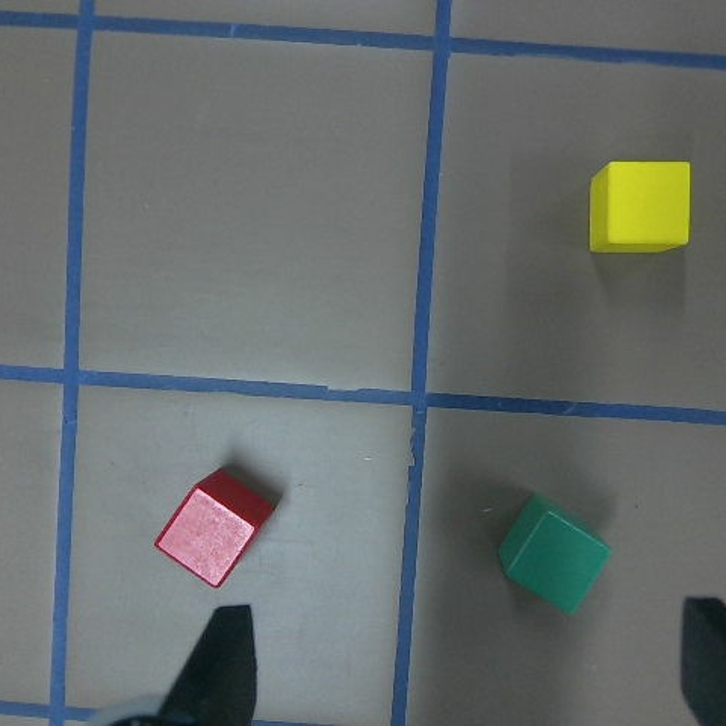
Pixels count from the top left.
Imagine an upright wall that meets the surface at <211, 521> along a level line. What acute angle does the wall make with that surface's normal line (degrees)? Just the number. 3
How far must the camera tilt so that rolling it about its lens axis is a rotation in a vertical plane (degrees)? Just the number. 85
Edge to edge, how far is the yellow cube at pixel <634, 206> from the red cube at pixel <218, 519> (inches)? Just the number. 10.5
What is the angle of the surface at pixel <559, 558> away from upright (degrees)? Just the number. 89
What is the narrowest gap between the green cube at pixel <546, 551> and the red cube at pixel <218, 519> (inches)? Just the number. 6.0
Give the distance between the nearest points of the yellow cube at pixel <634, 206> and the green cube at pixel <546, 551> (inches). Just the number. 6.3
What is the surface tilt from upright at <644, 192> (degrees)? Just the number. 88
